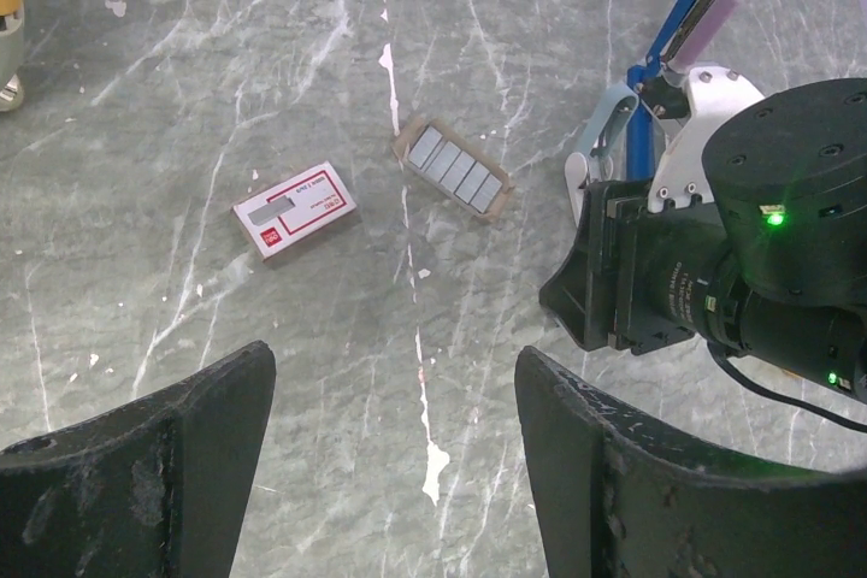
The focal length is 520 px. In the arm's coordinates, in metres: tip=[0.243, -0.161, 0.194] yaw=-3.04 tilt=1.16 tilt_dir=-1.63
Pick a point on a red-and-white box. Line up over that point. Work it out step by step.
Red-and-white box: pixel (296, 207)
Where the gripper would land: (299, 388)
Error right in the image ≈ -0.012 m
Error up in the image ≈ 0.110 m
Image right, in the arm's axes = (cos(yaw), sin(yaw)) = (cos(-3.04), sin(-3.04)) = (-0.995, -0.101)
Image up, in the arm's axes = (-sin(yaw), cos(yaw)) = (0.101, -0.995)
Move = error right × image right + error up × image up = -0.012 × (-0.995, -0.101) + 0.110 × (0.101, -0.995) = (0.023, -0.108) m
New position = tip + move = (0.243, -0.161) + (0.023, -0.108) = (0.266, -0.269) m
Length of the move = √(0.023² + (-0.108)²) = 0.110 m
Lined up to begin with (within 0.02 m)? 0.110 ≥ 0.02, so no
